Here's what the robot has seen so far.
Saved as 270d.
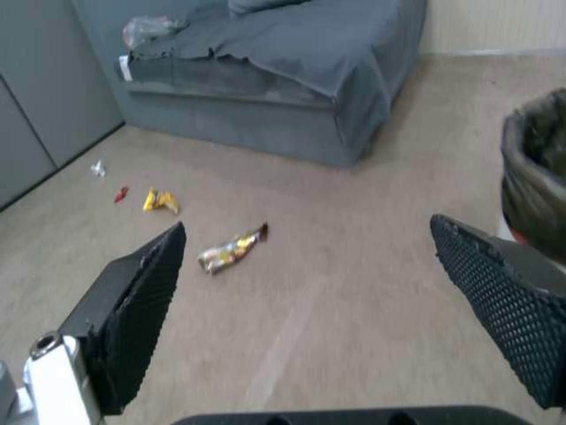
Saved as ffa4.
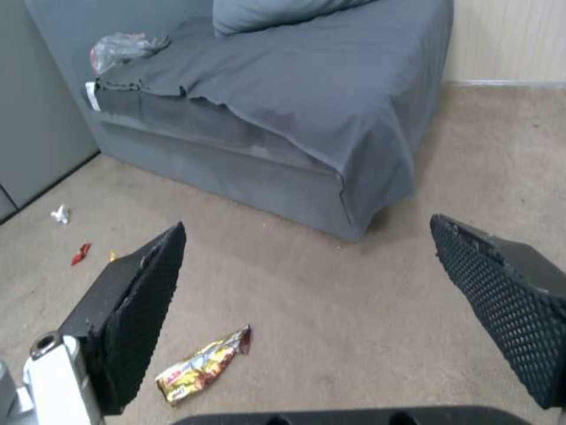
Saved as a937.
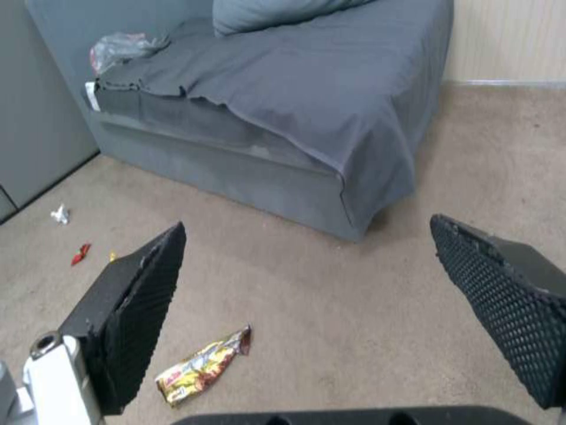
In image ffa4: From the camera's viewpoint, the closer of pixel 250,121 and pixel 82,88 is pixel 250,121.
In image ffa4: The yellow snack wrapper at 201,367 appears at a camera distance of 24.1 inches.
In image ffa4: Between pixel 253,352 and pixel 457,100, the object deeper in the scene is pixel 457,100.
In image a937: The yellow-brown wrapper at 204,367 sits 24.1 inches from the camera.
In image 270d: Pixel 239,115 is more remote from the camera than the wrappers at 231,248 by 12.0 inches.
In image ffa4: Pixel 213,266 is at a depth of 32.2 inches.
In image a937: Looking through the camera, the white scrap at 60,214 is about 45.1 inches away.
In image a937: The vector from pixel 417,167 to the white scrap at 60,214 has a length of 52.3 inches.
